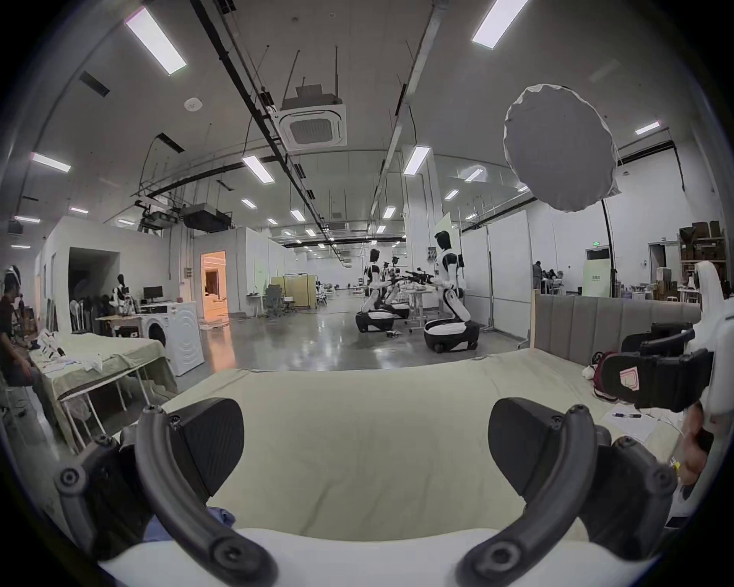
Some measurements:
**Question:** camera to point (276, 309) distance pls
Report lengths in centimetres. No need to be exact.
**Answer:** 654

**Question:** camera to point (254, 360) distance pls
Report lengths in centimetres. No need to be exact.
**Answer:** 264

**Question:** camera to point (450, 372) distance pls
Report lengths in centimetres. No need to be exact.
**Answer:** 101

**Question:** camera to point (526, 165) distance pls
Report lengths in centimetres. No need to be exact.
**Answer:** 105

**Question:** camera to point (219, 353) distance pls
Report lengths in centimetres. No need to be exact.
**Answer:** 286

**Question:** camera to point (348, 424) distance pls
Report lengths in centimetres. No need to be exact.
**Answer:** 65

